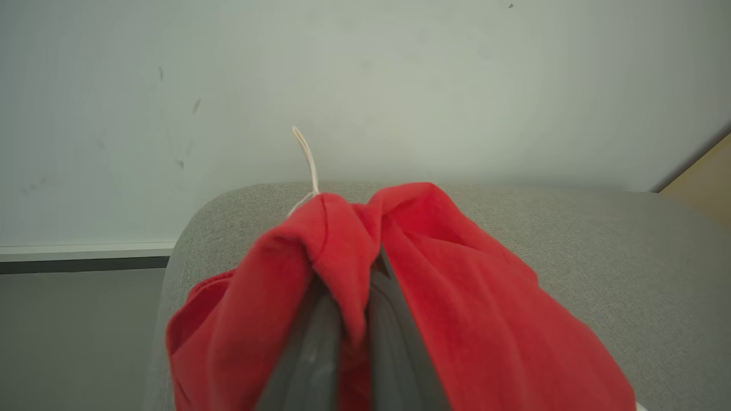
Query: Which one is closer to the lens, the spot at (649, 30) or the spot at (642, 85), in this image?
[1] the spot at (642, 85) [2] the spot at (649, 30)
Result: 2
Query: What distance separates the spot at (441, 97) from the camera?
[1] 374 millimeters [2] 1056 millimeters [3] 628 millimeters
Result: 1
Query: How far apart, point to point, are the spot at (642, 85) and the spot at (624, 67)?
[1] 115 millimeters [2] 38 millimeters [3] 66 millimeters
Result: 3
